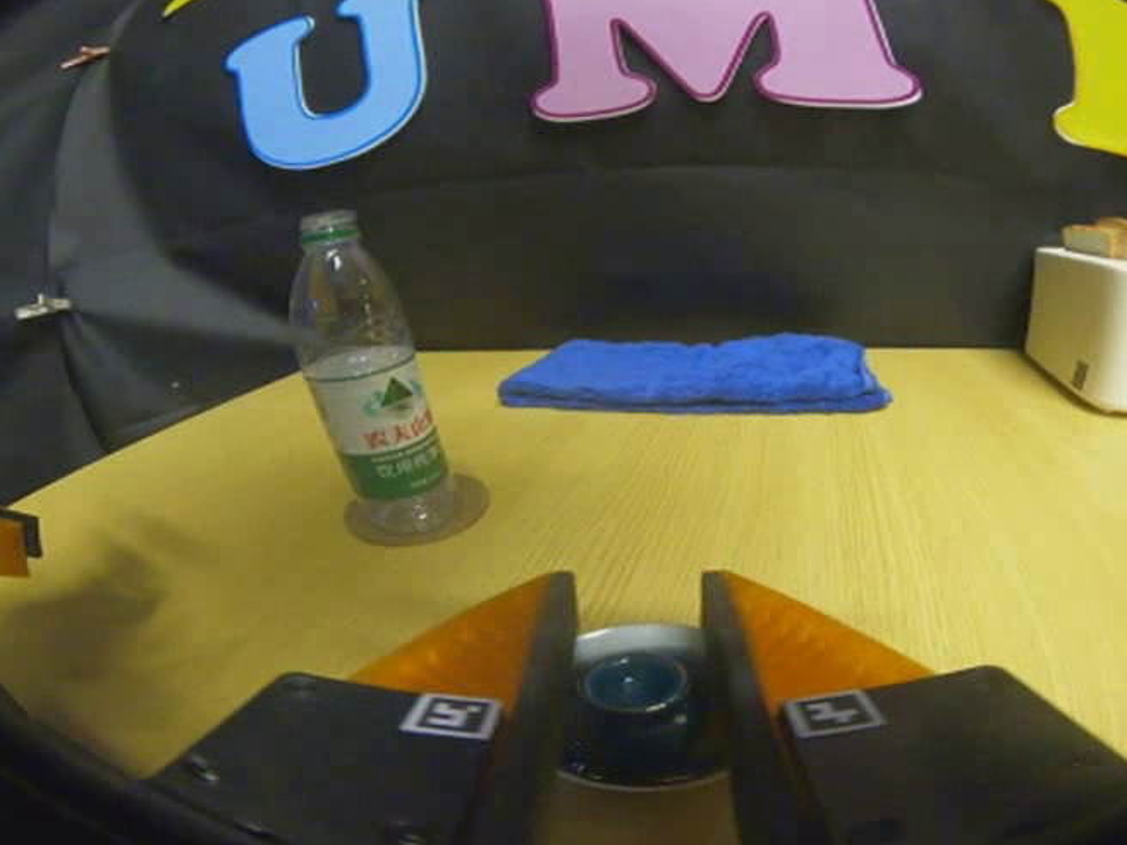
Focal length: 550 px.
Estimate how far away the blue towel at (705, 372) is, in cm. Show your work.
True span ≈ 35.1 cm
Opposite edges: (519, 372), (870, 372)
Apparent span = 870 − 519 = 351 px
Distance = focal length × true span / apparent span = 550 × 35.1 / 351 = 55.0 cm
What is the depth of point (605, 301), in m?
0.632
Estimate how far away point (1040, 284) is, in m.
0.493
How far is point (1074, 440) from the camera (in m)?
0.335
